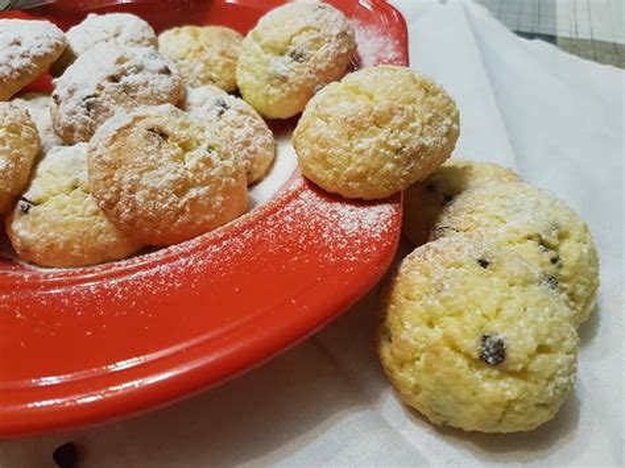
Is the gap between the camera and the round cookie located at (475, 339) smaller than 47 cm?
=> yes
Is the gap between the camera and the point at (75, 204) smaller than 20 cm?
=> no
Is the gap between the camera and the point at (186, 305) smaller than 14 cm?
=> no
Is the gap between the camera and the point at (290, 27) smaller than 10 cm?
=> no
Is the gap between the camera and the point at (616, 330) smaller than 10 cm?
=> no
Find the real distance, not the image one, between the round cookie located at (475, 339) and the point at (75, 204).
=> From the round cookie located at (475, 339) to the point at (75, 204) it is 11.7 cm.
